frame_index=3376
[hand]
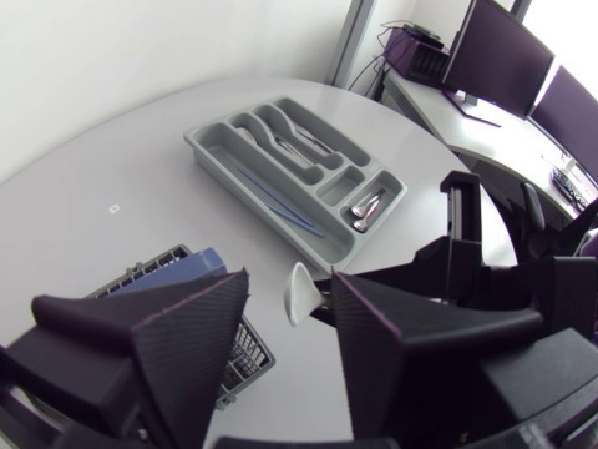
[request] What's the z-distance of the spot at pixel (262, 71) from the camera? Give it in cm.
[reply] Around 87.7 centimeters.
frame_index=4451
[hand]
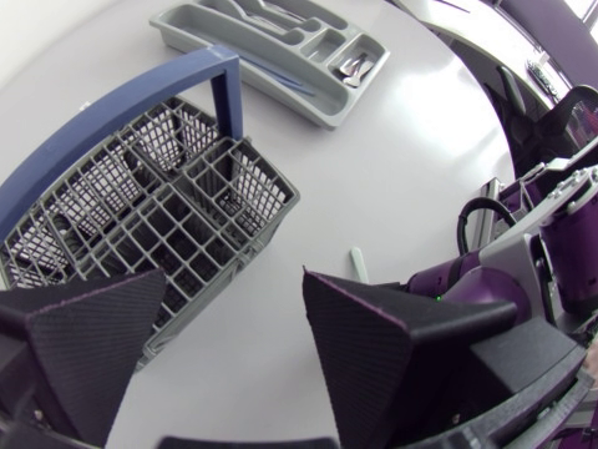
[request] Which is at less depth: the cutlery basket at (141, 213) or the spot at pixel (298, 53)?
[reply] The cutlery basket at (141, 213) sits closer.
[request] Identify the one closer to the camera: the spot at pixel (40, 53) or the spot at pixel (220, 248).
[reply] I'd say the spot at pixel (220, 248).
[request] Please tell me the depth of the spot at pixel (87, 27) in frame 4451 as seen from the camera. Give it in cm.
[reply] Roughly 36.3 centimeters.
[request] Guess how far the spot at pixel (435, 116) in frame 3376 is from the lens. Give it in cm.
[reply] Estimated at 92.0 centimeters.
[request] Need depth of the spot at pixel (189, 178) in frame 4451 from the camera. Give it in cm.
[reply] The spot at pixel (189, 178) in frame 4451 sits about 18.0 centimeters away.
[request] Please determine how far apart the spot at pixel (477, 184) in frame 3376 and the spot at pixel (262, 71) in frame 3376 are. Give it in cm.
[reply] Around 92.3 centimeters, point to point.
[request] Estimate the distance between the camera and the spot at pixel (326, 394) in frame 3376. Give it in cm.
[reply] 31.6 centimeters from the camera.
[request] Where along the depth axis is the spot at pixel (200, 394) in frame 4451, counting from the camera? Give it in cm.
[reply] Approximately 24.1 centimeters.
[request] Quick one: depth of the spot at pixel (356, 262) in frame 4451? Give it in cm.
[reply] It's 33.1 centimeters away.
